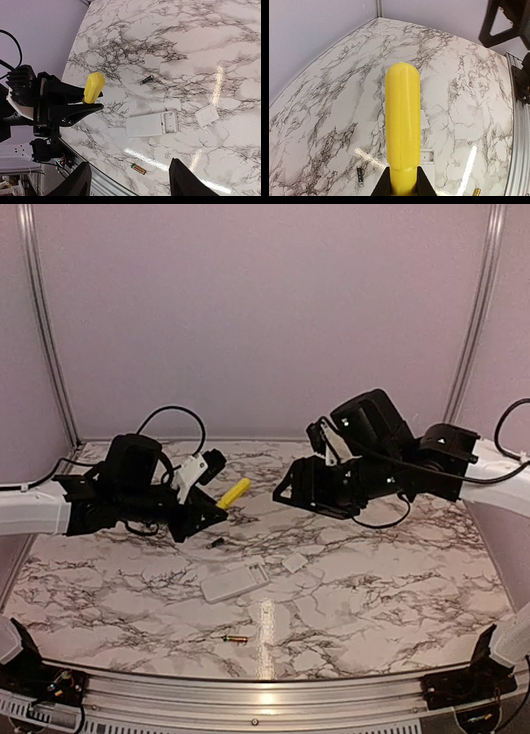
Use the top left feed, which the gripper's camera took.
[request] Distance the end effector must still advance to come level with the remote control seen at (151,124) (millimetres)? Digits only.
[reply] 199
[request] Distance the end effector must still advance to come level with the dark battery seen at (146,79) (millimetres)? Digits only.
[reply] 283
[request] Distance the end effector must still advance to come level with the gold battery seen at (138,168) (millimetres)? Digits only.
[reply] 153
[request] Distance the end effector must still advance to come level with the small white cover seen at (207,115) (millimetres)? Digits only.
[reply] 162
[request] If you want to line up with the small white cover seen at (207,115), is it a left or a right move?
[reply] right
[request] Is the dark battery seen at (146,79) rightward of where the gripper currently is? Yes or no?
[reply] yes
